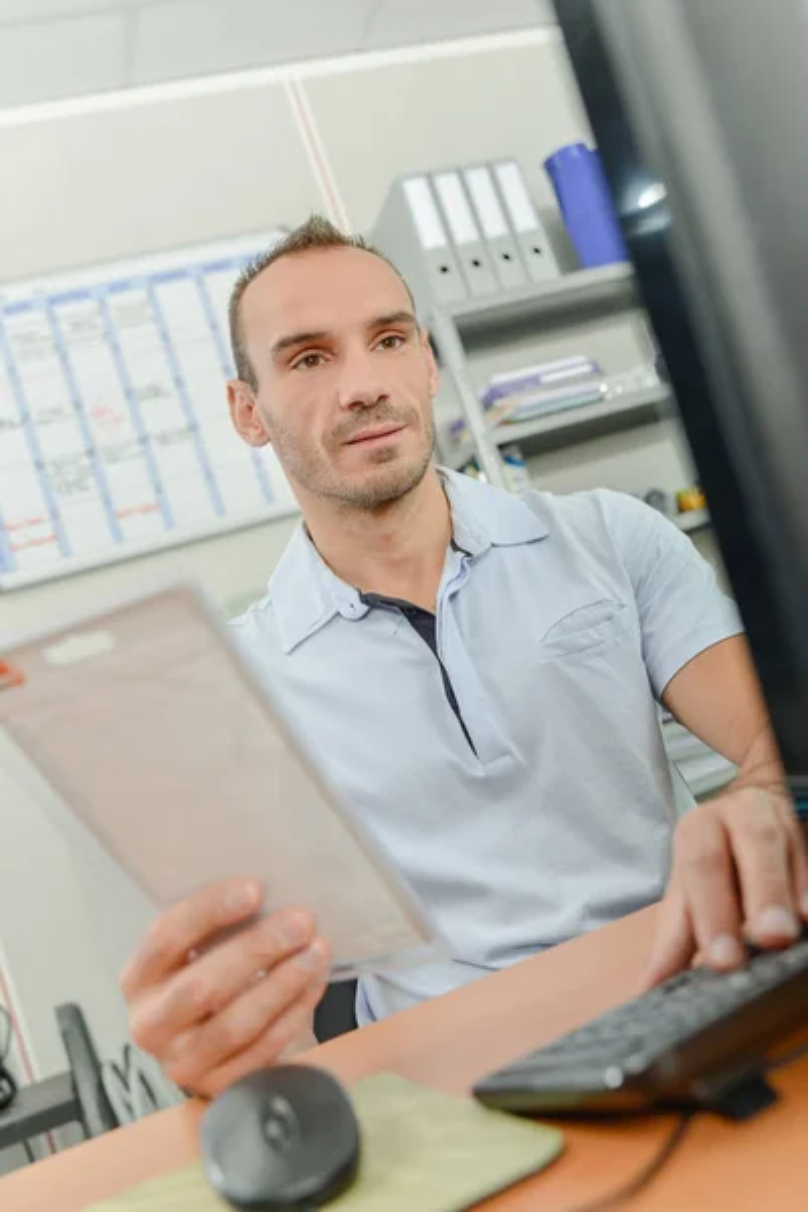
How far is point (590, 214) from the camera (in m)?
2.260
